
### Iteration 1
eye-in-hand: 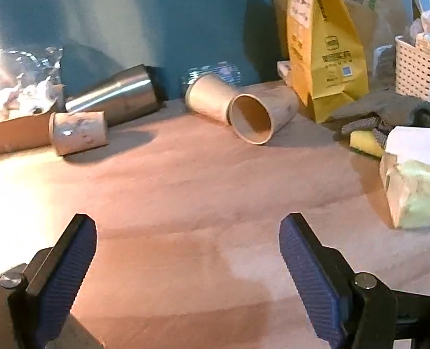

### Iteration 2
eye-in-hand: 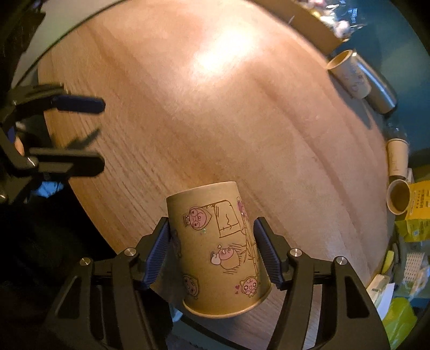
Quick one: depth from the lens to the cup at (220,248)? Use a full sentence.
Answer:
Relative to the camera, the cup at (220,248) sits at a depth of 0.083m.
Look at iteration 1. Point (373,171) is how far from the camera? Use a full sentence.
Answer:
The picture puts point (373,171) at a depth of 0.343m.
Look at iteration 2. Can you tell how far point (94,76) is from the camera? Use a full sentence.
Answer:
From where the picture was taken, point (94,76) is about 0.146m away.
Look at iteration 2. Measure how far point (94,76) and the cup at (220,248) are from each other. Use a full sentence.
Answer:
Point (94,76) and the cup at (220,248) sit about 0.242m from each other.
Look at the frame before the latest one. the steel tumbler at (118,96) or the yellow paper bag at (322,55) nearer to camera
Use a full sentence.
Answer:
In the comparison between the steel tumbler at (118,96) and the yellow paper bag at (322,55), the closer to the camera is the yellow paper bag.
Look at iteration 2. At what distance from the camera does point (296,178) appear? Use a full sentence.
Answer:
Point (296,178) appears at a camera distance of 0.172m.
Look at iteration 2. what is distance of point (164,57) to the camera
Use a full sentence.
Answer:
The camera's distance to point (164,57) comes out to 0.164m.
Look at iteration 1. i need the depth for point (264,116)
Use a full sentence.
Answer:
Along the camera's viewing axis, point (264,116) is 0.440m out.
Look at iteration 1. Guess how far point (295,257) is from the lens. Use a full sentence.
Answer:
Point (295,257) sits 0.107m from the camera.
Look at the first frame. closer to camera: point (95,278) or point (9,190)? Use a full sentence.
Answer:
Between point (95,278) and point (9,190), the one more in the foreground is point (95,278).
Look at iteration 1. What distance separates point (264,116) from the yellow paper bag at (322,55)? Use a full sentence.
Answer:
The real-world distance between point (264,116) and the yellow paper bag at (322,55) is approximately 0.120m.
